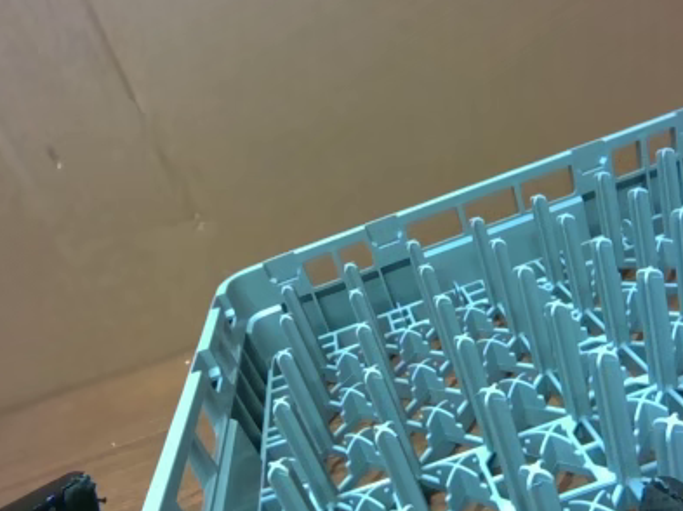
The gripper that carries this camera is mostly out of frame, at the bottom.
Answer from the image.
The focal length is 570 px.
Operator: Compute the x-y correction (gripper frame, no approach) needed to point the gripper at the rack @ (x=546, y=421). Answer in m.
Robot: The gripper should go 0.111 m to the right and 0.144 m down.
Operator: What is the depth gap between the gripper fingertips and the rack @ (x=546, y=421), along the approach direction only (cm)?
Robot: 21.7 cm ahead.
